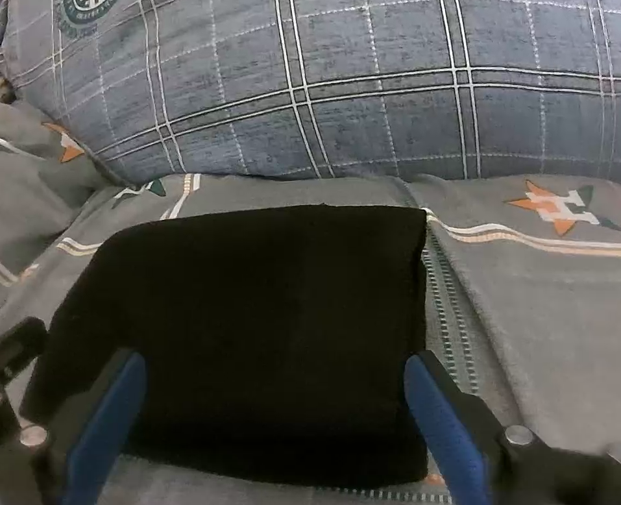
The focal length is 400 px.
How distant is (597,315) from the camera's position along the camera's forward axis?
0.201 metres

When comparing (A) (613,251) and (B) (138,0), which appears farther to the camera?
(B) (138,0)

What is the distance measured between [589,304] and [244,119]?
34.6 cm

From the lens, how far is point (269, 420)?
143 millimetres

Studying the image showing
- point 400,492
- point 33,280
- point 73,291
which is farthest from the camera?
point 33,280

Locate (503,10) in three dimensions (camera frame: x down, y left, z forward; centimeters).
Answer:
(-22.0, -18.5, 28.9)

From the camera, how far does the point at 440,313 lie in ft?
0.746

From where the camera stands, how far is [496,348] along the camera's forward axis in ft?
0.648

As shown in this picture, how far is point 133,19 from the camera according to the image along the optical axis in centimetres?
36.4

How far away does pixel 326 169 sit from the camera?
409mm

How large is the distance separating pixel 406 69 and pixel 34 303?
403 millimetres

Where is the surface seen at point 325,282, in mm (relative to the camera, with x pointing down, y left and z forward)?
(13, -7, 179)

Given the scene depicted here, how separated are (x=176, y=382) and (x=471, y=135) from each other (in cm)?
33.3

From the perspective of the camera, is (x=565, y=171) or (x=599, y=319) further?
(x=565, y=171)

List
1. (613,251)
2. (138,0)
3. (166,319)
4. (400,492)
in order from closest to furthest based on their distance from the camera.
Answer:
(400,492) < (166,319) < (613,251) < (138,0)

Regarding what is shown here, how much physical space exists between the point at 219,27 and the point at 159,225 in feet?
0.809

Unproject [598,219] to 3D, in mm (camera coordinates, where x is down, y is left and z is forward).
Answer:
(-27, -250, 280)

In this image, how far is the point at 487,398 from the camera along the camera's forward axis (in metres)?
0.178

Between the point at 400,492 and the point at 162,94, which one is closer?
the point at 400,492

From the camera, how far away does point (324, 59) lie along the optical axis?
0.346 meters

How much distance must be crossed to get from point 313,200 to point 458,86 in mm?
175

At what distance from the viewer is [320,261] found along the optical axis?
0.606ft

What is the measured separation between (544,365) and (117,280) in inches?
9.52
